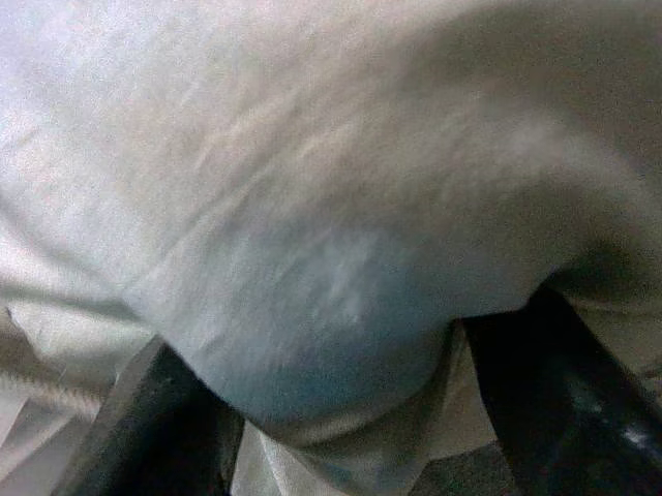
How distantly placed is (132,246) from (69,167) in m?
0.016

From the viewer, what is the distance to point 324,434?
0.067 metres

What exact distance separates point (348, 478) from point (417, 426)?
0.019m

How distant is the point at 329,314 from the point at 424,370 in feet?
0.073

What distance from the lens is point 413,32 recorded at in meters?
0.052

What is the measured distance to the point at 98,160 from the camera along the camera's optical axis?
0.060 metres

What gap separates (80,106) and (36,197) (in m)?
0.016

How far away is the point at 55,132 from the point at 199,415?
0.153 feet

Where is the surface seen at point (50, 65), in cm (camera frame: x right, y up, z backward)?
(-4.1, 2.6, -6.2)

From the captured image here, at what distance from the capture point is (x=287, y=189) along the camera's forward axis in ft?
0.178

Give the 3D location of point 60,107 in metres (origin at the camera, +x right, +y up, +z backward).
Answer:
(-0.040, 0.020, -0.062)

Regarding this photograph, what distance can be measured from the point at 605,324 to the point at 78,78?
95mm

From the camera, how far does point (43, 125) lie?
0.064m

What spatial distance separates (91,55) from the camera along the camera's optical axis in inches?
2.36

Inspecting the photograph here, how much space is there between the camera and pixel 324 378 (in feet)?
0.192

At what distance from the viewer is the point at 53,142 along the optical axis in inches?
2.49

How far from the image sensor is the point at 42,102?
63mm

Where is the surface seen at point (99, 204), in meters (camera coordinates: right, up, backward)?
(-0.033, 0.006, -0.060)
